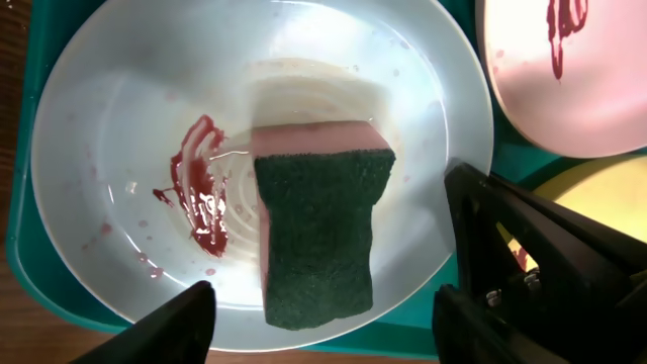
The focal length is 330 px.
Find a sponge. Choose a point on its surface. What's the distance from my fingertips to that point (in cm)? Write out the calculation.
Where the fingertips would meet: pixel (321, 298), depth ≈ 9.5 cm
Sponge: pixel (325, 161), depth ≈ 12.2 cm
Ahead = object depth - fingertip depth = 12.2 - 9.5 = 2.7 cm
Right of the fingertips ≈ 0.1 cm
Down from the fingertips ≈ -4.2 cm
Distance = sqrt(ahead^2 + right^2 + down^2) = sqrt(2.7^2 + 0.1^2 + (-4.2)^2) = 5.0 cm
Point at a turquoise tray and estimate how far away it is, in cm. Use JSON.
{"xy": [398, 337], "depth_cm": 23.0}
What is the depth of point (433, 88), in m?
0.15
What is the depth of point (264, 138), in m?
0.13
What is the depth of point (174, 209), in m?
0.15
